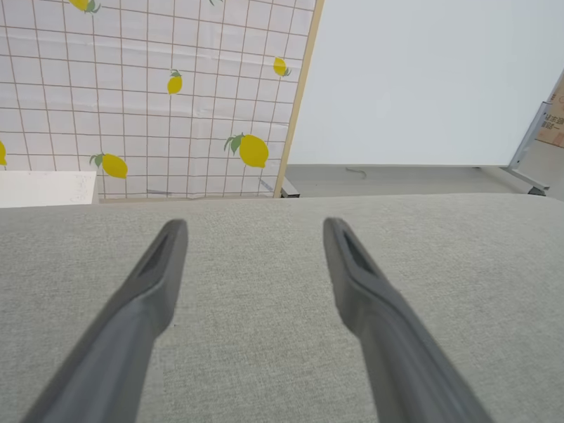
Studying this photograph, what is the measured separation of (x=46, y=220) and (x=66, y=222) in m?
0.017

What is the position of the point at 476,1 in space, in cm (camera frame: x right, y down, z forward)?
(59.3, -64.5, 109.0)

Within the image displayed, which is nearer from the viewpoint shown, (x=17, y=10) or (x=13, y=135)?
(x=17, y=10)

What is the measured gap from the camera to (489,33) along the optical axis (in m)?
1.176

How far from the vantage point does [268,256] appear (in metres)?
0.284

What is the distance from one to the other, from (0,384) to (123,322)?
0.151 m

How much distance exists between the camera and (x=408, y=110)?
122.9 centimetres

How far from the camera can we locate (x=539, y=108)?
4.820 feet

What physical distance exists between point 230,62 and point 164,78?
0.483ft

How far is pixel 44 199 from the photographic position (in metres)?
0.630

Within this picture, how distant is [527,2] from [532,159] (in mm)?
1086

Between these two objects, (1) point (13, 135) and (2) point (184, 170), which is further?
(2) point (184, 170)

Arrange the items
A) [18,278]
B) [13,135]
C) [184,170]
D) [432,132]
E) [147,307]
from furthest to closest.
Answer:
1. [432,132]
2. [184,170]
3. [13,135]
4. [18,278]
5. [147,307]

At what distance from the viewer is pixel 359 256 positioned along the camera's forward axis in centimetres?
9.6

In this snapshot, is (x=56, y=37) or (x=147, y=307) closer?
(x=147, y=307)

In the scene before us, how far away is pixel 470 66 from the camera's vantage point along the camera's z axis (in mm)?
1222

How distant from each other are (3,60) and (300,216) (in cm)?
64.6

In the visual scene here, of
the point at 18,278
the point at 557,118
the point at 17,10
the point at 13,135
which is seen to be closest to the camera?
the point at 18,278

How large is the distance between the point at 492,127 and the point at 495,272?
132.5cm

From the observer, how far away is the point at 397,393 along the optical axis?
0.220 feet

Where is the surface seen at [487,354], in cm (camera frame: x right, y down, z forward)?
(13.7, 9.6, 24.5)

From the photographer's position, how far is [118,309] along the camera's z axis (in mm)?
72

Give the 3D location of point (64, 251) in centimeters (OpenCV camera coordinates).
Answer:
(-16.5, 3.0, 24.3)
